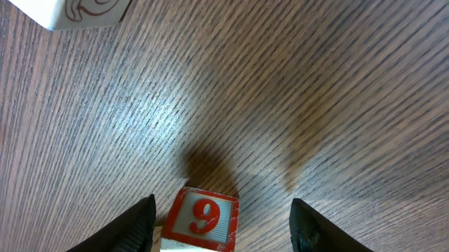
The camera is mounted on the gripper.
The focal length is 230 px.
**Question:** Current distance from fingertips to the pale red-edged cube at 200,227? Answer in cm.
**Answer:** The pale red-edged cube at 200,227 is 1.1 cm away.

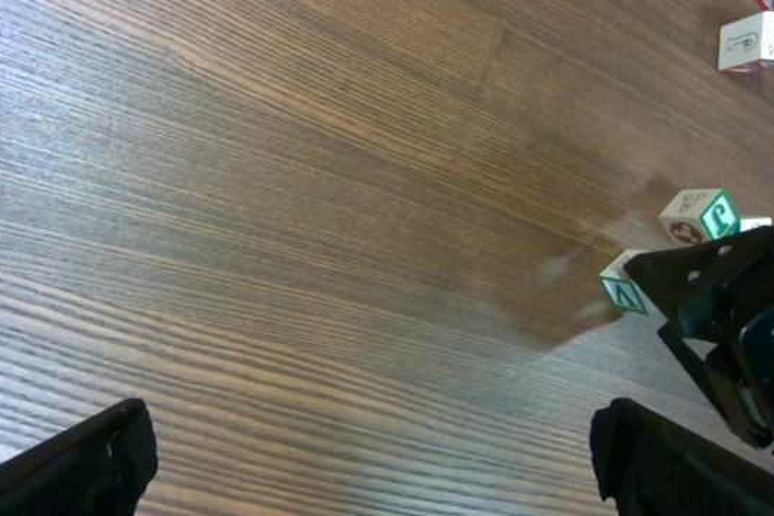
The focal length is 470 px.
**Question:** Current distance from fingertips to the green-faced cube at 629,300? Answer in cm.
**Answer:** The green-faced cube at 629,300 is 26.5 cm away.

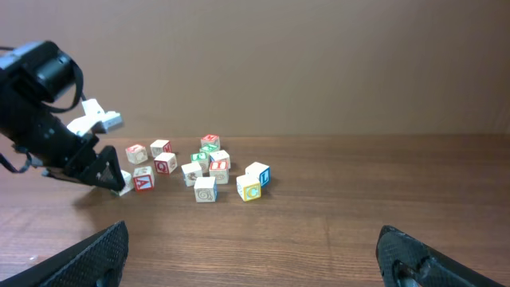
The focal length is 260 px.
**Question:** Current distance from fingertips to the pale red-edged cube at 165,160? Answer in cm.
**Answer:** The pale red-edged cube at 165,160 is 42.5 cm away.

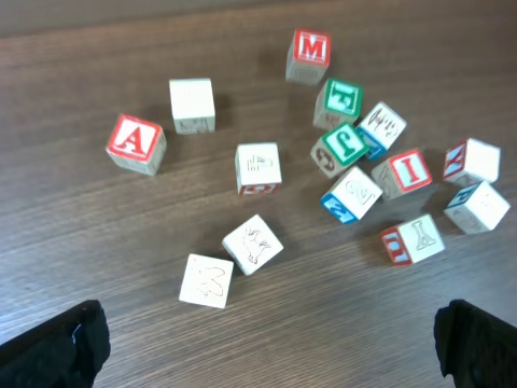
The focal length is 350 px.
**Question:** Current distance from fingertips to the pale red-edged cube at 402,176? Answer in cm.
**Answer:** The pale red-edged cube at 402,176 is 20.6 cm away.

